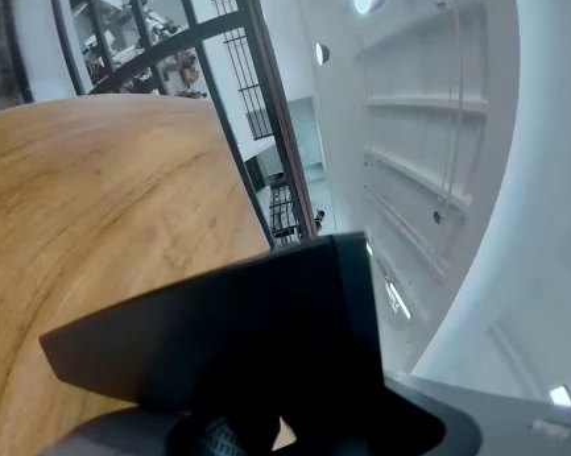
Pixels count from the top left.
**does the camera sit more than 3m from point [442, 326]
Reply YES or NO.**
NO

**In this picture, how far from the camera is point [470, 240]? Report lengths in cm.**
The depth is 113.4cm.

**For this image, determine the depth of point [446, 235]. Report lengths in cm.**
That's 300.5cm.

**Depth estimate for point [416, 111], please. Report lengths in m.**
Maybe 3.381m.

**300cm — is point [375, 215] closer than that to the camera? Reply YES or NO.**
NO

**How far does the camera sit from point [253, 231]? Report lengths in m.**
That's 0.720m.

